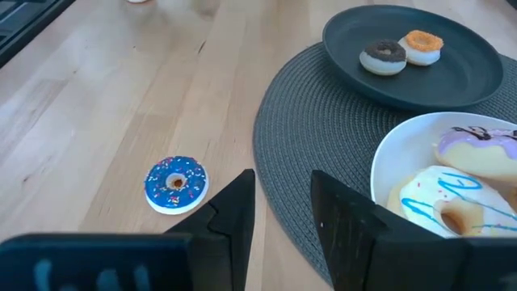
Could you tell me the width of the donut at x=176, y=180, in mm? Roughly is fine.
~46 millimetres
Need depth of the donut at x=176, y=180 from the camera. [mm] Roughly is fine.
~203 millimetres
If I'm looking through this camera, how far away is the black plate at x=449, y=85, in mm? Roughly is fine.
~282 millimetres
